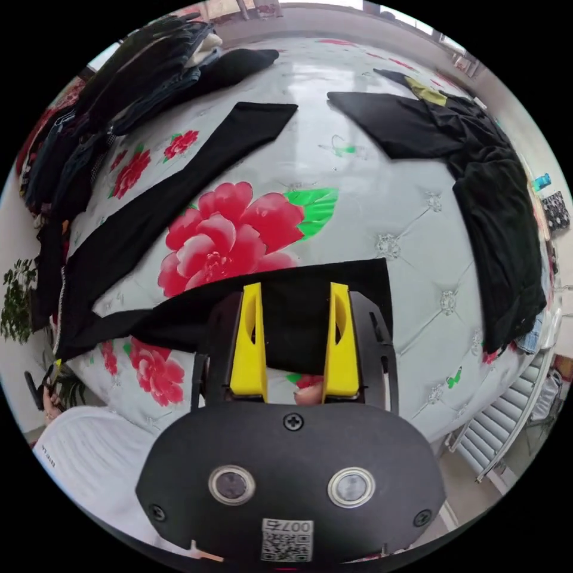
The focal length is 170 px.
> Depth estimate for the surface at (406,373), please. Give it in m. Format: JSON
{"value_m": 0.186}
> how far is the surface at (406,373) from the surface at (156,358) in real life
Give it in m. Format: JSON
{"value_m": 0.396}
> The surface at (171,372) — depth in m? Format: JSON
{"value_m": 0.219}
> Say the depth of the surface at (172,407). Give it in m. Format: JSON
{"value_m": 0.217}
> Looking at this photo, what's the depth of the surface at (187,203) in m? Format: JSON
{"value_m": 0.224}
